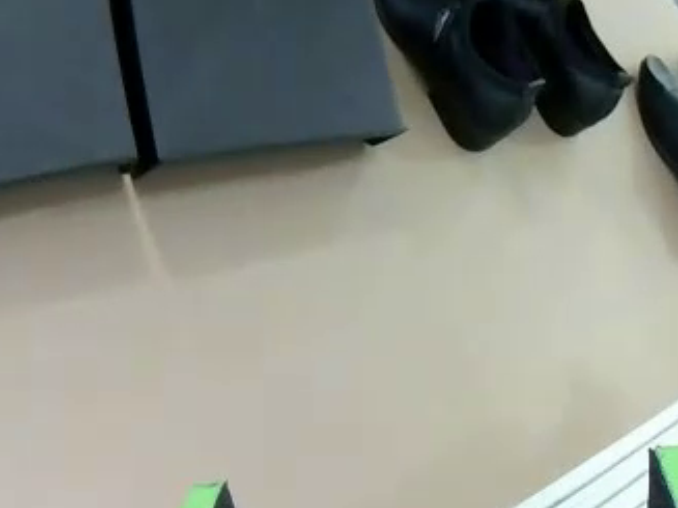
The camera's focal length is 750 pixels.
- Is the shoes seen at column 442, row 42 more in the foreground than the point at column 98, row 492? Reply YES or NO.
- NO
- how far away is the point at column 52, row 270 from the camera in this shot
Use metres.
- 0.514 m, roughly.
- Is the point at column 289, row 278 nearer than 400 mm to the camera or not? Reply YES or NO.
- NO
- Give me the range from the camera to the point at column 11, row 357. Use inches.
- Roughly 18.8 in.
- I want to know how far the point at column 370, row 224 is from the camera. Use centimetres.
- Somewhere near 64.3 cm.
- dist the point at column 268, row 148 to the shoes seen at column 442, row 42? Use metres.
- Somewhere around 0.237 m.
